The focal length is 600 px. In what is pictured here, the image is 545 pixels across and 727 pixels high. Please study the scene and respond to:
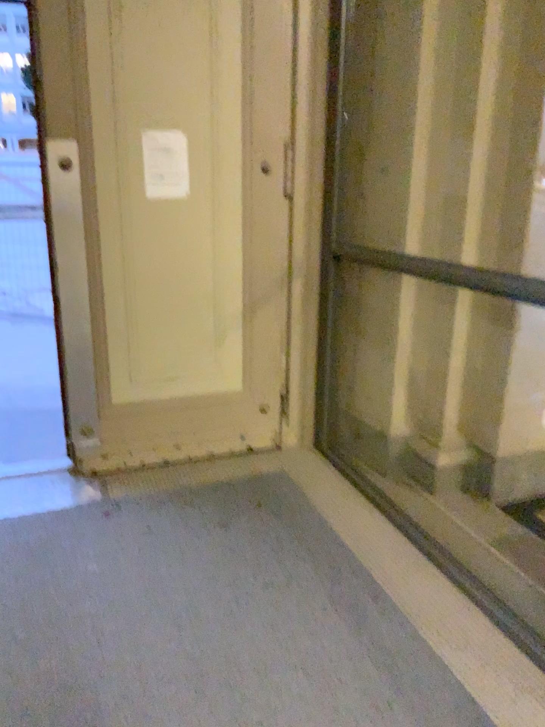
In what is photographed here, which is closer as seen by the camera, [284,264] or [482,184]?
[482,184]

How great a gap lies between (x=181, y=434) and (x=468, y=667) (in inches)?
69.1

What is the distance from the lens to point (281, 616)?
7.00 ft

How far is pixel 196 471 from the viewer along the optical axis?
3.18 m

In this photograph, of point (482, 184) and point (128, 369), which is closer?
point (482, 184)

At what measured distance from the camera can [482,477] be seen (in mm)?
2873

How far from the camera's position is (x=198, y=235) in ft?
9.67

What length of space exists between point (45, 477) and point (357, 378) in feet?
5.67

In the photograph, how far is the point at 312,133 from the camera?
9.83 feet

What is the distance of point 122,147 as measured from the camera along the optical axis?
2732 millimetres

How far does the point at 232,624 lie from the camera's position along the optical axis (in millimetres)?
2088

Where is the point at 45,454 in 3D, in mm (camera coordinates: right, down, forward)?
(-1274, 557, 3398)

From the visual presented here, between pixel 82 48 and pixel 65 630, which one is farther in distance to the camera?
pixel 82 48

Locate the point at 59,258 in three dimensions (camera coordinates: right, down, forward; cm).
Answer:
(-96, -44, 273)

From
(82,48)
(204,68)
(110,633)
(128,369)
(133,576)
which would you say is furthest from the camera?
(128,369)

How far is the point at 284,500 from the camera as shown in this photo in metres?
2.97

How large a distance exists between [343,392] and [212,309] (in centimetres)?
85

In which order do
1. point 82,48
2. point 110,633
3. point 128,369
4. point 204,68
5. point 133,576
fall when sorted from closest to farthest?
point 110,633 → point 133,576 → point 82,48 → point 204,68 → point 128,369

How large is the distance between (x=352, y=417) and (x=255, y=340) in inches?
26.8

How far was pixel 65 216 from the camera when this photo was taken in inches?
106

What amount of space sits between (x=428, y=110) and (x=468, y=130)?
195 mm

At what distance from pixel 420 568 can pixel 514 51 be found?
2.17 m

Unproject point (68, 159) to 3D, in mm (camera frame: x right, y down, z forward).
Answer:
(-893, -863, 2648)
